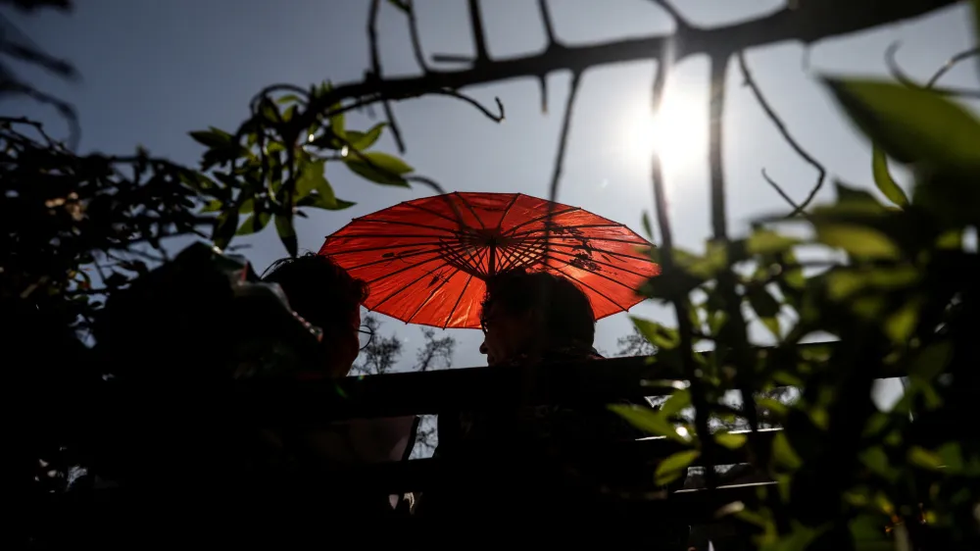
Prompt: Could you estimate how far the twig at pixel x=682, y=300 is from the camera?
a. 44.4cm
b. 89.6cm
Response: b

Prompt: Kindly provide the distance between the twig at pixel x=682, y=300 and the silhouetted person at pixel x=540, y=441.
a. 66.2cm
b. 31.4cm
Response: a

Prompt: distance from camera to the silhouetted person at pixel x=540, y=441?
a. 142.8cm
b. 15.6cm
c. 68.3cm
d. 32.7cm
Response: a

